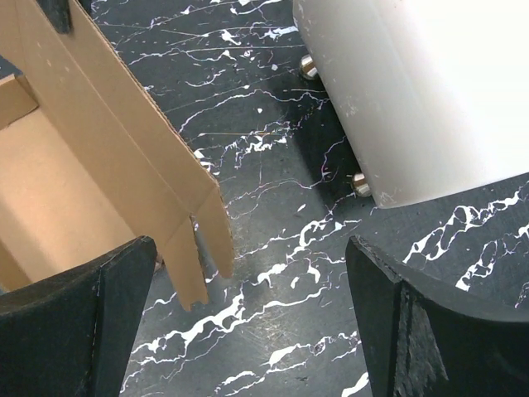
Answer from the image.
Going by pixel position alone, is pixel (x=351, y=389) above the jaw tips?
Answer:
No.
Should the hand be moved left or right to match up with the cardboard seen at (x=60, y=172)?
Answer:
That's left.
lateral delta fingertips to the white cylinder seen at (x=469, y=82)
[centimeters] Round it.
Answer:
Roughly 10 centimeters right.
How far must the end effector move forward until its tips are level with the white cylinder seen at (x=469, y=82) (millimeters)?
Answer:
56 millimeters along the approach axis.
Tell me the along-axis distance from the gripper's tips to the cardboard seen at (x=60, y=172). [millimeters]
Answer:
Still 135 millimeters.
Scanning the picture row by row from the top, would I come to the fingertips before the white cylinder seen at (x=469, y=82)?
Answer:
No.
